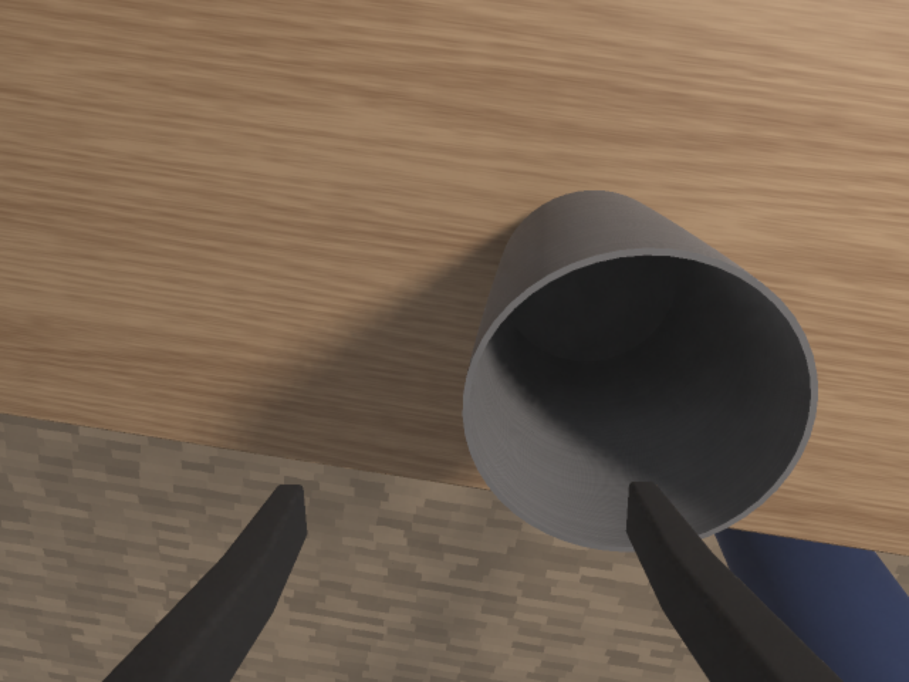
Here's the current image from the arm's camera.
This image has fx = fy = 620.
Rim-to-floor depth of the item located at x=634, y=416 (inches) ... 3.4
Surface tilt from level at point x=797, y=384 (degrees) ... 88
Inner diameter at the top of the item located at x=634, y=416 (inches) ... 2.6
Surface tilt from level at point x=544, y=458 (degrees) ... 87
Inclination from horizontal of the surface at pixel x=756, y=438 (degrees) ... 88
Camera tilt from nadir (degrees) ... 24
